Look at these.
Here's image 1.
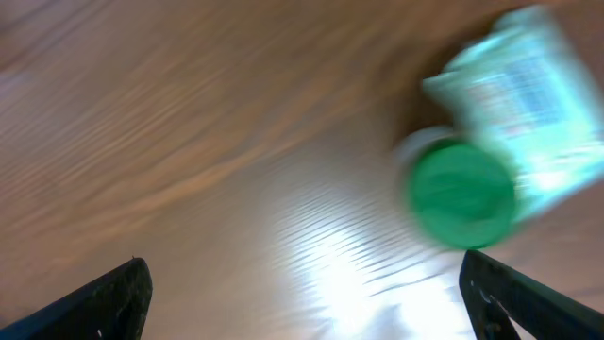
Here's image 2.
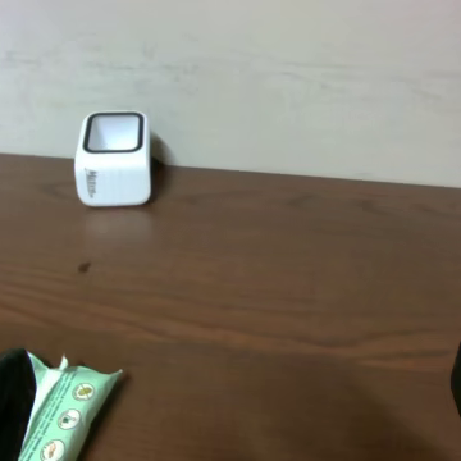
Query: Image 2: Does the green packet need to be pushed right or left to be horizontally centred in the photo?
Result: Right.
